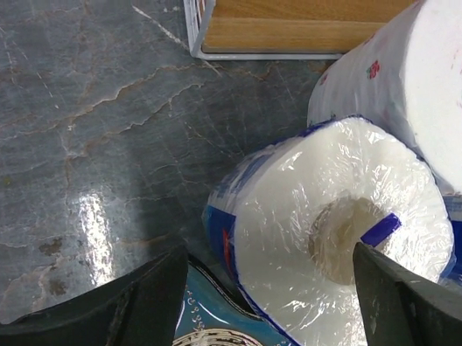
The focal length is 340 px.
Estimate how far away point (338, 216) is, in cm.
14.7
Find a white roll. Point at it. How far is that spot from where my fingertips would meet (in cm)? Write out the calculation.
Where the fingertips would meet: pixel (269, 254), depth ~ 14.9 cm
White roll: pixel (289, 216), depth ~ 14.0 cm
Forward = object depth - fingertip depth = 14.0 - 14.9 = -0.9 cm
Right of the fingertips ~ 0.8 cm
Down from the fingertips ~ -1.7 cm
Distance = sqrt(forward**2 + right**2 + down**2) = sqrt((-0.9)**2 + 0.8**2 + (-1.7)**2) = 2.1 cm
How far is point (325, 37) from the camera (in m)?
0.25
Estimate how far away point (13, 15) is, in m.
0.20
